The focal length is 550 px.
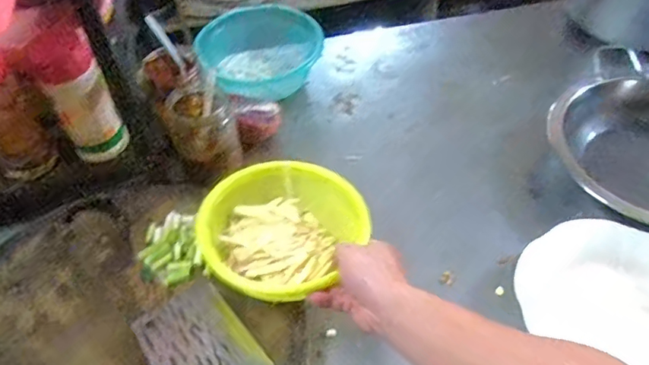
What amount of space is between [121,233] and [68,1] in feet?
0.910

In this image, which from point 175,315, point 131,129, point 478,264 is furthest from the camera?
point 478,264

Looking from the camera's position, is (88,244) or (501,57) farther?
(501,57)

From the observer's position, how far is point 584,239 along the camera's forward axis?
0.667 m

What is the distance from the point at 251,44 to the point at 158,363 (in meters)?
0.529

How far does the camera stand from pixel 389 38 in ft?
3.112

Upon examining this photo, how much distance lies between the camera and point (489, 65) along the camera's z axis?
88.5 centimetres

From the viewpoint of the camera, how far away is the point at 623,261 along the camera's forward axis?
2.151 ft

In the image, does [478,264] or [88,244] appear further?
[478,264]

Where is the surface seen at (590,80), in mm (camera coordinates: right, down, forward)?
(405, -154, 840)

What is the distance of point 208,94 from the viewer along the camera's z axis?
74.3 centimetres

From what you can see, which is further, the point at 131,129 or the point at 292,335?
the point at 131,129

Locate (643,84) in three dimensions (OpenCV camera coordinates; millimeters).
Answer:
(455, -139, 788)

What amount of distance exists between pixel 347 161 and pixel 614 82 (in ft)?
1.309

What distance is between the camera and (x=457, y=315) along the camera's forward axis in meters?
0.445

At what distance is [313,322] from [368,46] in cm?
51.0

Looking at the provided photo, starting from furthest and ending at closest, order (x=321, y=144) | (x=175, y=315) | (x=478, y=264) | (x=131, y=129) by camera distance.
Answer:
(x=321, y=144) → (x=478, y=264) → (x=131, y=129) → (x=175, y=315)

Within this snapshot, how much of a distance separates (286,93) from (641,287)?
0.528 m

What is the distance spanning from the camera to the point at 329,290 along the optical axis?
54.3cm

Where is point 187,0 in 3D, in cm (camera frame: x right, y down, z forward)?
(-40.2, -53.3, 161.7)

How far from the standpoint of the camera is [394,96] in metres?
0.858

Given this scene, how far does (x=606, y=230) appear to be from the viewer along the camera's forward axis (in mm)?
660

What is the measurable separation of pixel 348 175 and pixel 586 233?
336 millimetres
